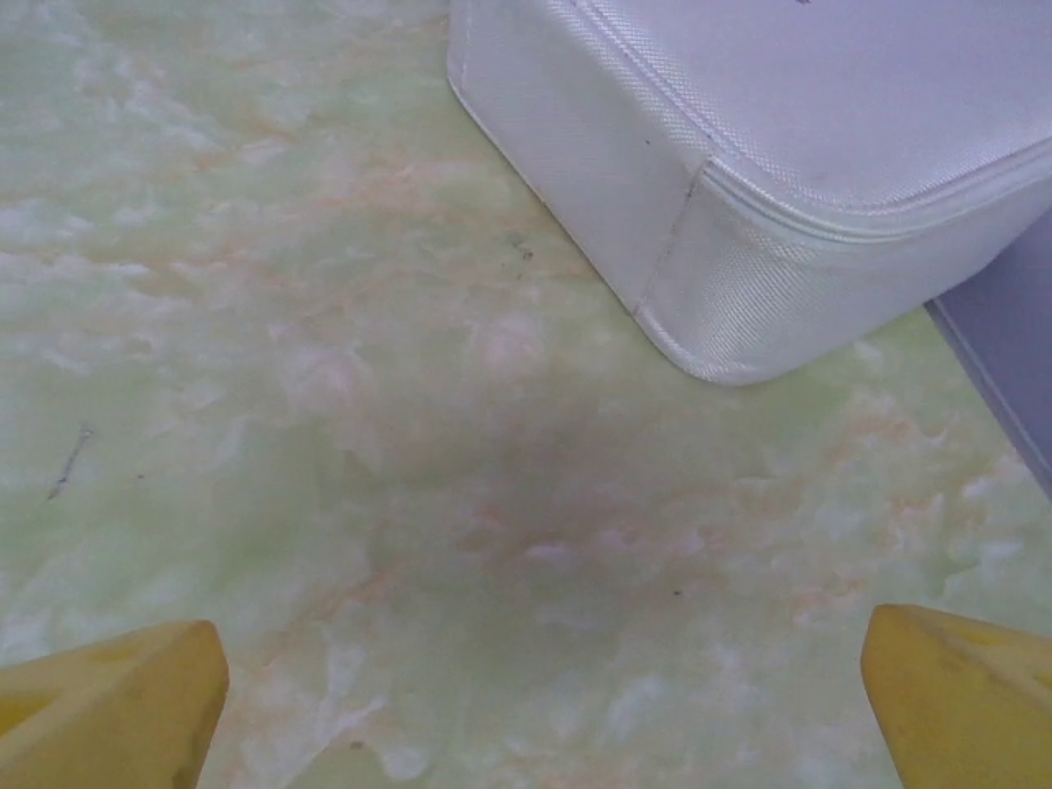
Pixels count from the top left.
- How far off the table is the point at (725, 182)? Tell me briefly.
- Measured up from the table, the point at (725, 182) is at 8.6 centimeters.
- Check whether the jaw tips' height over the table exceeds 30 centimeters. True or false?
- False
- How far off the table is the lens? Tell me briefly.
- The lens's height over the table is 21.7 centimeters.
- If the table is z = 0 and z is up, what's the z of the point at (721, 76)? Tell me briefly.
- Relative to the table, the height of the point at (721, 76) is 9.3 centimeters.
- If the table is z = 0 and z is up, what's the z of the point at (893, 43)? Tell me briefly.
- The point at (893, 43) is 9.4 centimeters above the table.
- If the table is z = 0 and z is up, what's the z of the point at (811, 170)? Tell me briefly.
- Measured up from the table, the point at (811, 170) is at 9.3 centimeters.
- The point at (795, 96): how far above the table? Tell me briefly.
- Measured up from the table, the point at (795, 96) is at 9.3 centimeters.
